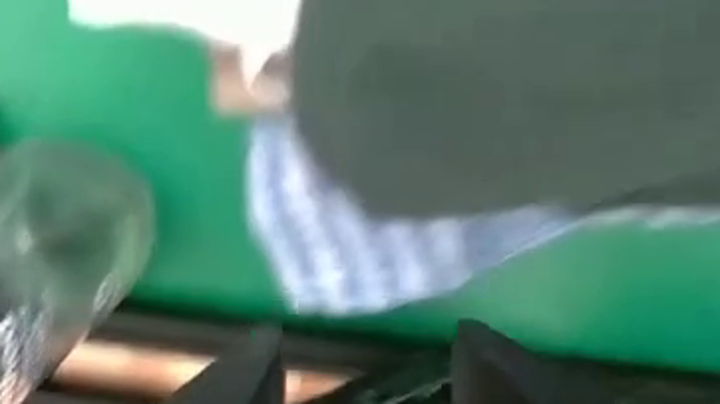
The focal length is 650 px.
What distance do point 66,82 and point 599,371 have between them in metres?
0.265

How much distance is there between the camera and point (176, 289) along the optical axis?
0.998 feet

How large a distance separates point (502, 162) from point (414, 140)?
1.04 inches

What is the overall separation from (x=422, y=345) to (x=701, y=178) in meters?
0.142

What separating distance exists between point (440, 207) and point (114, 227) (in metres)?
0.153

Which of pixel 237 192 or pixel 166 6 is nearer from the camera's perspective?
pixel 166 6

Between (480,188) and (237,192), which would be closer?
(480,188)

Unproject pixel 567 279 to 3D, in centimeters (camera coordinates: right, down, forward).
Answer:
(8.7, 3.3, 27.6)

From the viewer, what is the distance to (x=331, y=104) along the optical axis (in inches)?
7.36

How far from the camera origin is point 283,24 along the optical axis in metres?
0.181

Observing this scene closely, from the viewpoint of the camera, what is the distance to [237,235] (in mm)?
290

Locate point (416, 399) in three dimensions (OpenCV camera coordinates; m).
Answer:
(0.022, 0.078, 0.255)

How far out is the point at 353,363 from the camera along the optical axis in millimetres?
288

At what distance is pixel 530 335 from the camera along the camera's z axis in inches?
11.30

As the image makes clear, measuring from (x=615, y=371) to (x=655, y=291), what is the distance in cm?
4.0

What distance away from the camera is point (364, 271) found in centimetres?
24.7

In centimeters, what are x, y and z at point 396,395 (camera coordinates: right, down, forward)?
(1.4, 7.6, 25.2)

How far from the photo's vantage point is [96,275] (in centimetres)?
27.0

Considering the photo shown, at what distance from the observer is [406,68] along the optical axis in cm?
18.2

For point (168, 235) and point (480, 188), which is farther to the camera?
point (168, 235)

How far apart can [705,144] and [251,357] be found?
15.7 cm
